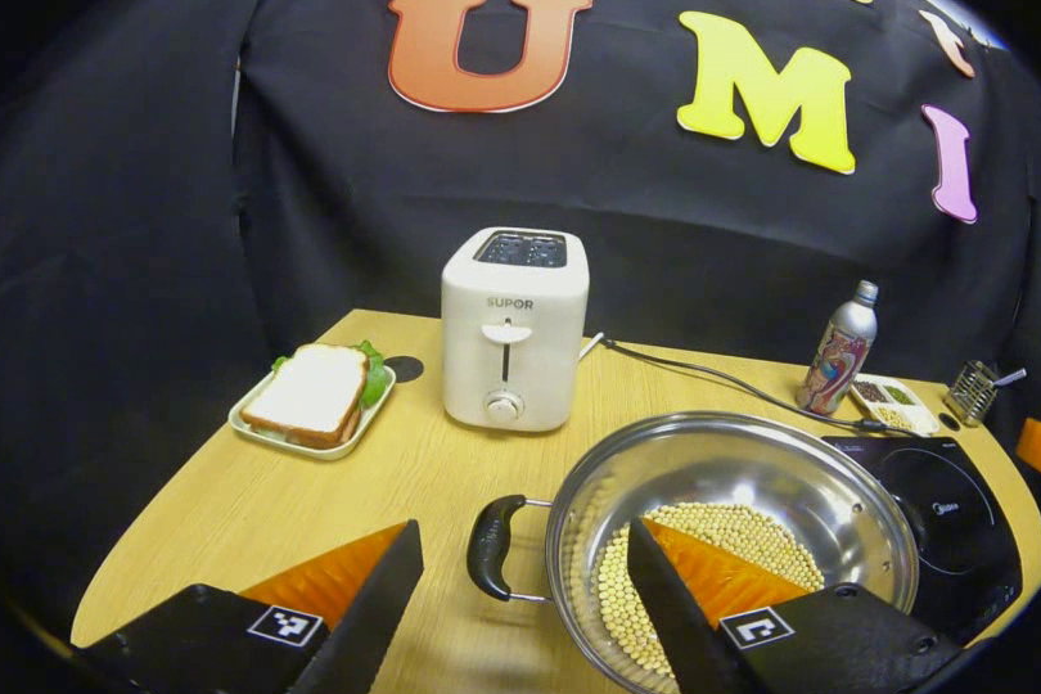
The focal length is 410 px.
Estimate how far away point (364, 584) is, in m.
0.094
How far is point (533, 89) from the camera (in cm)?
46.1
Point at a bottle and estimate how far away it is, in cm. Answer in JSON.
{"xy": [851, 332], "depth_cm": 35.9}
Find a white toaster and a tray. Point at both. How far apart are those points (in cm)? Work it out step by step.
White toaster: at (514, 274), depth: about 31.0 cm
Tray: at (246, 428), depth: about 29.8 cm
Offset in the image plane: about 28.5 cm
Depth offset = 31.0 - 29.8 = 1.2 cm
Total distance = sqrt(offset in the image plane^2 + depth offset^2) = sqrt(28.5^2 + 1.2^2) = 28.5 cm
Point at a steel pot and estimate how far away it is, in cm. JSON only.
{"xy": [702, 454], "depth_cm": 29.7}
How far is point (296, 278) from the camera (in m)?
0.583
